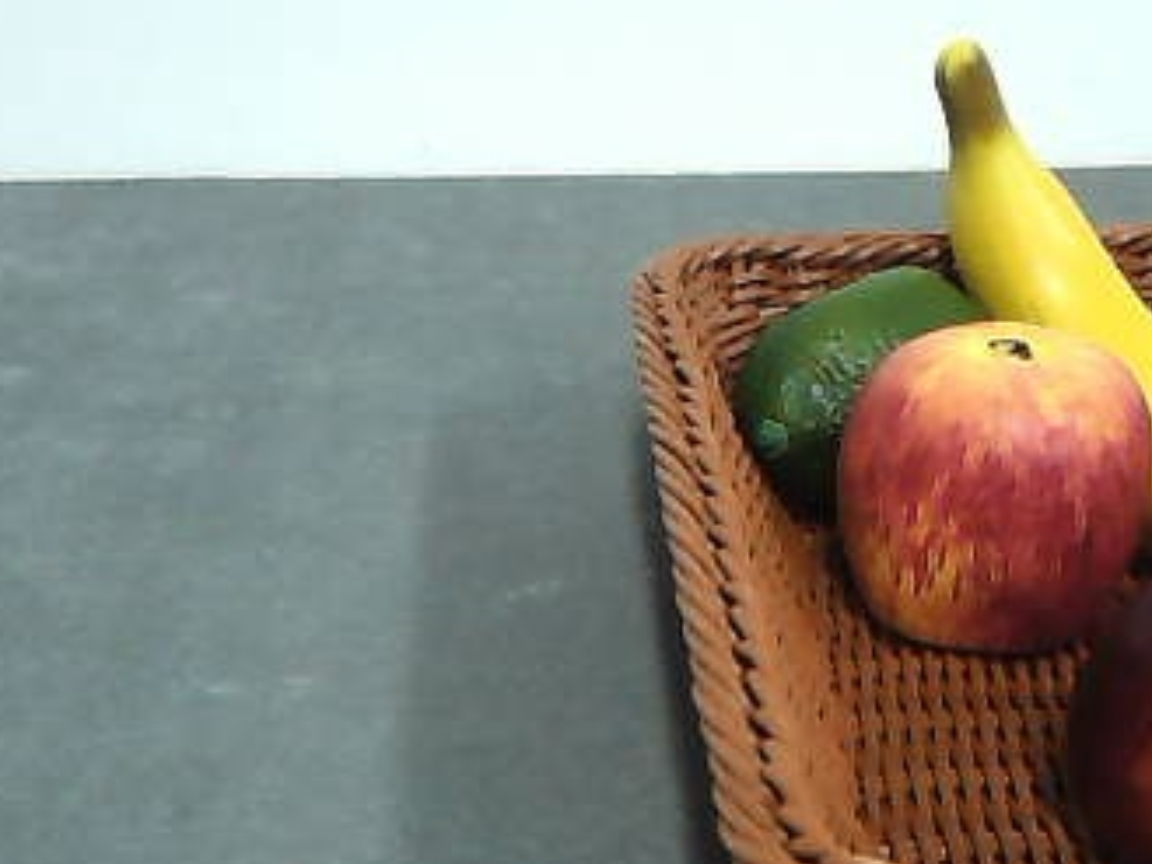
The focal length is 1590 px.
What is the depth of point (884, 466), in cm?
34.3
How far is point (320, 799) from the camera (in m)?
0.335
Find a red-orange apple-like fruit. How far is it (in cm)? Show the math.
Position in the image: (999, 445)
Opposite edges: (975, 647), (1011, 324)
Apparent span = √((1011 - 975)² + (647 - 324)²) = 325 px
True span ≈ 7.2 cm
Depth = focal length × true span / apparent span = 1590 × 7.2 / 325 = 35.2 cm
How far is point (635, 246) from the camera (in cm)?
63.4
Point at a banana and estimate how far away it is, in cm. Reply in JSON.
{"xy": [1031, 253], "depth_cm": 41.1}
